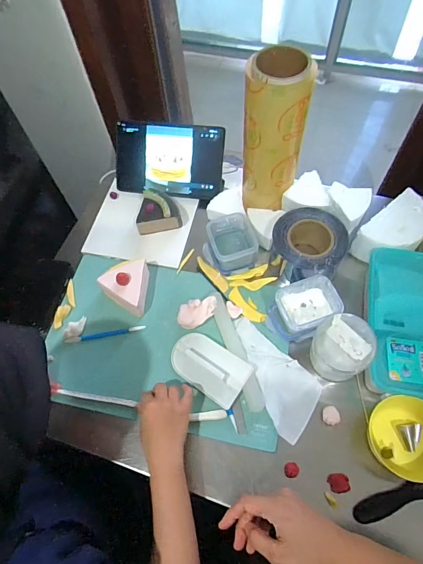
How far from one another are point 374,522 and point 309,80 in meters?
0.64

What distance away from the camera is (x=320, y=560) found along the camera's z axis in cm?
34.5

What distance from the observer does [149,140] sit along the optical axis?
0.78m

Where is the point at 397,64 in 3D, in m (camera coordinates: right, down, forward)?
(1.011, -1.180, 1.956)

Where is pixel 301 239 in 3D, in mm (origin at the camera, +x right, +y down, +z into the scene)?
(186, -87, 740)

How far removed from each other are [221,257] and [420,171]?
53.5 centimetres

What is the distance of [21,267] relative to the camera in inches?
28.48

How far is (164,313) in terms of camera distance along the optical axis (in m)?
0.69

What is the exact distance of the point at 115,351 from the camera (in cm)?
65.6

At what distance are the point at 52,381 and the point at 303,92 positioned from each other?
0.62 metres

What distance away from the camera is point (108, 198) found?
81.5 cm

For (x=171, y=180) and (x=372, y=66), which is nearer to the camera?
(x=171, y=180)

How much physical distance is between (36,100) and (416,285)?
3.057 ft

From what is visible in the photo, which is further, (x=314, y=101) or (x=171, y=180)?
(x=314, y=101)

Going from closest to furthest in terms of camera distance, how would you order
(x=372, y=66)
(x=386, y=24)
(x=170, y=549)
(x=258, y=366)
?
(x=170, y=549), (x=258, y=366), (x=386, y=24), (x=372, y=66)

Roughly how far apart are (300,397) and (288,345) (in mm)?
93

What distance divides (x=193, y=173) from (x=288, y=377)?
1.527 ft

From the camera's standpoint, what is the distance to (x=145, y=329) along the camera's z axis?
2.202 ft

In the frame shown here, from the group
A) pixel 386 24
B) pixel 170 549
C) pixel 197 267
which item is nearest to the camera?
pixel 170 549

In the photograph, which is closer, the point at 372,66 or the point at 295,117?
the point at 295,117

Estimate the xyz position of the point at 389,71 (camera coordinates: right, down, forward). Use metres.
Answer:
(0.999, -1.180, 2.023)

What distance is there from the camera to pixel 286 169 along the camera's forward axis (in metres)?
0.66

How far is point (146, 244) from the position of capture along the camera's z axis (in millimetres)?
758
